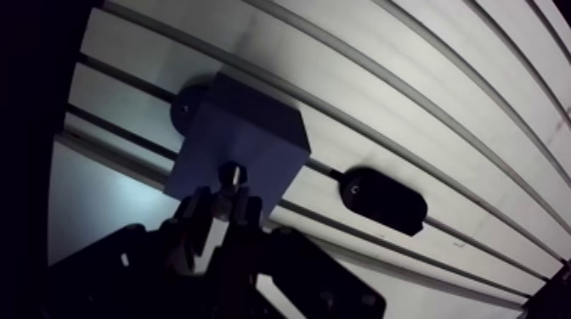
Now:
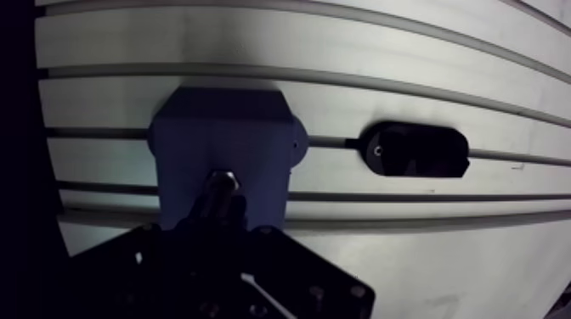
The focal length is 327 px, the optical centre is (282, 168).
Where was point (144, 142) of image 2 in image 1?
[168, 105]
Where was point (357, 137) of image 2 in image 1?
[343, 172]
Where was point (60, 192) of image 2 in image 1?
[66, 114]
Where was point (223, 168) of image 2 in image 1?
[239, 163]
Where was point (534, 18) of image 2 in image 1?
[525, 135]
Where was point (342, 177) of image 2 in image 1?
[316, 198]
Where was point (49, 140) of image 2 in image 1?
[78, 64]
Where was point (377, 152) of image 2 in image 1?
[354, 190]
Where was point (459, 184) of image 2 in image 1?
[406, 239]
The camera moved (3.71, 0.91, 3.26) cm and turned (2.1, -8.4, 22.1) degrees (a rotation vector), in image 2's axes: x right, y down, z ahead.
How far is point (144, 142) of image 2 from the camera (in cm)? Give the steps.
Match in image 1: (168, 105)
Lens distortion: too large to triangulate
Depth ≈ 23.4 cm
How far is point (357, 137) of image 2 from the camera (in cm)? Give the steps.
Match in image 1: (343, 172)
Lens distortion: small
Without the rotation = (343, 172) rotated by (-2.1, 8.4, -22.1) degrees = (392, 151)
Parallax in x = 392 - 357 = 35 px
Pixels from centre = 392 - 282 = 110 px
Depth = (focal length × move right - pixels from centre × move ahead) / parallax = (327 × 3.71 - 110 × 3.26) / 35 = (1213.17 - 358.6) / 35 = 854.57 / 35 = 24.4 cm
